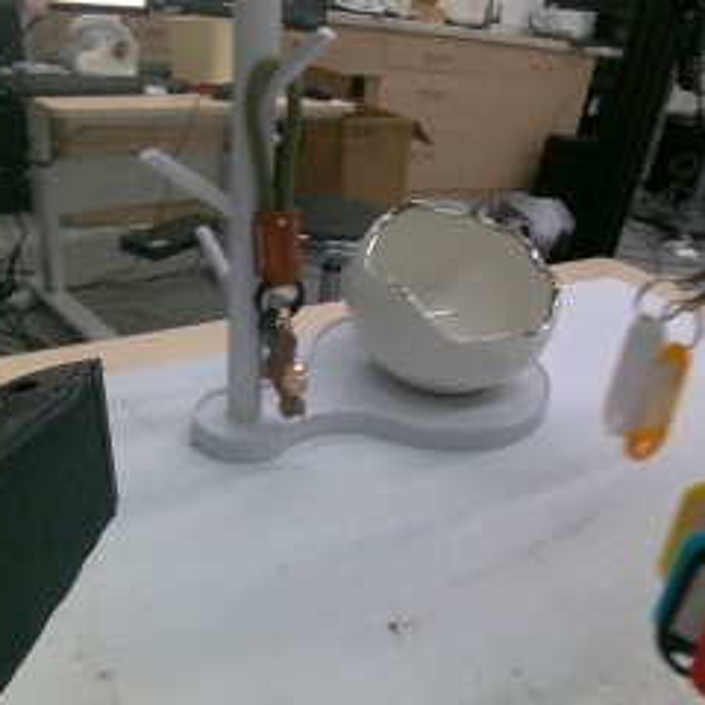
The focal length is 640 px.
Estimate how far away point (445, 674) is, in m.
0.252
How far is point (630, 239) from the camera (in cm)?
311.2
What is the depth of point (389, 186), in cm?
238.3
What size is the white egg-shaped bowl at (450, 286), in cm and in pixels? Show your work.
Actual span: about 12.7 cm
Edge pixels: (349, 266), (547, 340)
Span in pixels = sqrt((547 - 349)^2 + (340 - 266)^2) = 211 px
